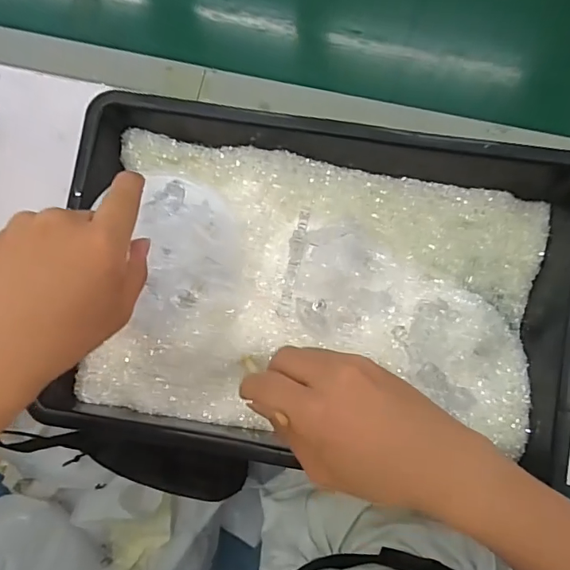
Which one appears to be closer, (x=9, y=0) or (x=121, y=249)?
(x=121, y=249)

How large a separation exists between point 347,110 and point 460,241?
18.2 cm

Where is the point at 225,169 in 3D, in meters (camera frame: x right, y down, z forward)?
(-0.050, -0.100, 0.427)

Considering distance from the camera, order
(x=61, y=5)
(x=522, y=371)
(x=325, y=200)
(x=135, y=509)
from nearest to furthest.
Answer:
(x=522, y=371) → (x=325, y=200) → (x=61, y=5) → (x=135, y=509)

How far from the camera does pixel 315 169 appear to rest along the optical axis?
1.363 feet

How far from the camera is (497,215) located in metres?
0.40

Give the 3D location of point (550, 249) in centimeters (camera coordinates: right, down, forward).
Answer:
(23.1, -2.9, 38.4)

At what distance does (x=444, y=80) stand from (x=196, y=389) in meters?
0.39

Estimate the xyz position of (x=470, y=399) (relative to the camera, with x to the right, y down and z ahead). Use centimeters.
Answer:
(15.8, 9.7, 36.5)

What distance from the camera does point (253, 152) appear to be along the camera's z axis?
41.5 centimetres

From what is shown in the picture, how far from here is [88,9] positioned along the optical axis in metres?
0.55

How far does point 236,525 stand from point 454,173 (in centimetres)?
88.3

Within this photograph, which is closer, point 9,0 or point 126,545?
point 9,0

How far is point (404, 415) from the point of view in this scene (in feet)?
0.82

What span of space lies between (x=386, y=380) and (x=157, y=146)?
0.999ft

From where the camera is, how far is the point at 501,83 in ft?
1.58

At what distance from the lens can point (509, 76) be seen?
0.48 meters

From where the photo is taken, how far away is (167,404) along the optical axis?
0.40 meters

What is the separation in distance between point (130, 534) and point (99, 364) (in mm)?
632

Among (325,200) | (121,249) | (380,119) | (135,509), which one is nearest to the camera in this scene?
(121,249)

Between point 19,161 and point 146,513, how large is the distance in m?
0.59

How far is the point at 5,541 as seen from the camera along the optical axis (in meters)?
0.78

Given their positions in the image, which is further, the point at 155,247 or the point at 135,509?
the point at 135,509
